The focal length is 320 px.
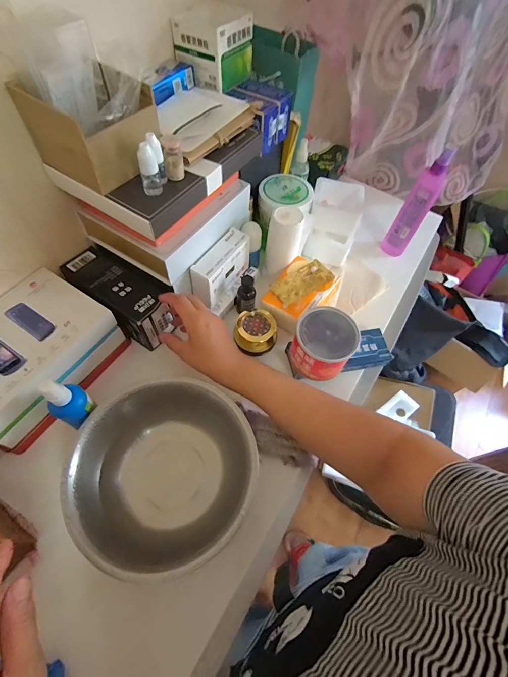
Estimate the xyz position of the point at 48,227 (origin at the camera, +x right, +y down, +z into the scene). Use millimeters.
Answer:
(-273, -148, 432)

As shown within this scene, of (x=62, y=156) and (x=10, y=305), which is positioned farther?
(x=10, y=305)

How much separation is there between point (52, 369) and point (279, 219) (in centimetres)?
36.2

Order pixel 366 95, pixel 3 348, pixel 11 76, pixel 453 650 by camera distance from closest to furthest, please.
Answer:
pixel 453 650, pixel 11 76, pixel 3 348, pixel 366 95

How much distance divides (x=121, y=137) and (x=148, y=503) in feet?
1.39

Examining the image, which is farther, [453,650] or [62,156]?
[62,156]

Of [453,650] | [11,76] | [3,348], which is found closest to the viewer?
[453,650]

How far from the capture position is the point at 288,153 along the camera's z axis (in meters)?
0.59

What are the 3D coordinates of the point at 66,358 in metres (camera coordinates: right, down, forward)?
(-0.220, 0.023, 0.381)

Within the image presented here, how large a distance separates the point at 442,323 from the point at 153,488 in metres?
1.02

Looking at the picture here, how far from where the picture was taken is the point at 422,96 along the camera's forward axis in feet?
1.71

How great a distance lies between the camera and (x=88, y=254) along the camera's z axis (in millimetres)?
487

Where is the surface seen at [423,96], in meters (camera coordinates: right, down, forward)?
(0.273, -0.390, 0.523)

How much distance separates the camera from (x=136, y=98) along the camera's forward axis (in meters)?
0.34

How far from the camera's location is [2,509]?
38.4 cm

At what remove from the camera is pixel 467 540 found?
0.829 ft

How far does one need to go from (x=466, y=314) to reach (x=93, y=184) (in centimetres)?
118.0

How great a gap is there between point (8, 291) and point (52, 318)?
0.08 metres

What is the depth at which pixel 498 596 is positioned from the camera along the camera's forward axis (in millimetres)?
206

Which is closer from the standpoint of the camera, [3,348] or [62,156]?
[62,156]

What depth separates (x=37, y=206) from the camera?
0.40 metres

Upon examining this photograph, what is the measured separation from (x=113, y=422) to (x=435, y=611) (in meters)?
0.35

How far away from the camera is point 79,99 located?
345 millimetres
